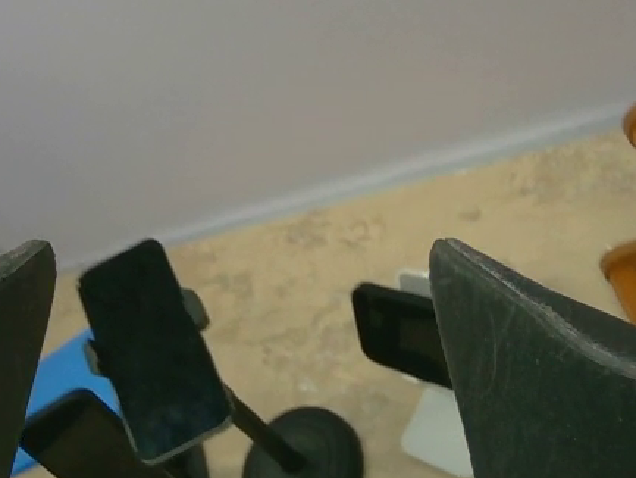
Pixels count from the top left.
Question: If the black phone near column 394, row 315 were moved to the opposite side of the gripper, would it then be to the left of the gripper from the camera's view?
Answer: yes

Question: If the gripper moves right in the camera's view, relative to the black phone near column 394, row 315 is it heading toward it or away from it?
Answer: toward it

